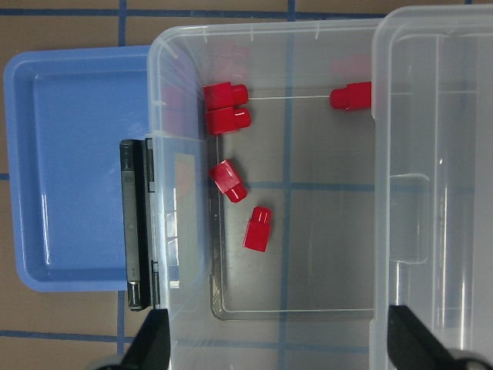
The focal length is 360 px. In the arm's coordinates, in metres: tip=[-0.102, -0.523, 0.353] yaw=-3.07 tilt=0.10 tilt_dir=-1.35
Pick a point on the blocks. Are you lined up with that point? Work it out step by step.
Blocks: pixel (258, 228)
Spot straight below the gripper: (264, 227)
Error right in the image: about -0.008 m
Error up in the image: about -0.001 m
Image right, in the arm's axes = (cos(yaw), sin(yaw)) = (cos(-3.07), sin(-3.07)) = (-0.997, -0.072)
Image up, in the arm's axes = (-sin(yaw), cos(yaw)) = (0.072, -0.997)
Move = error right * image right + error up * image up = -0.008 * (-0.997, -0.072) + (-0.001) * (0.072, -0.997) = (0.008, 0.002) m
Target = tip + move = (-0.102, -0.523) + (0.008, 0.002) = (-0.094, -0.521) m
Distance to move = sqrt(0.008^2 + 0.002^2) = 0.008 m
Lined up (within 0.02 m)? 0.008 < 0.02, so yes
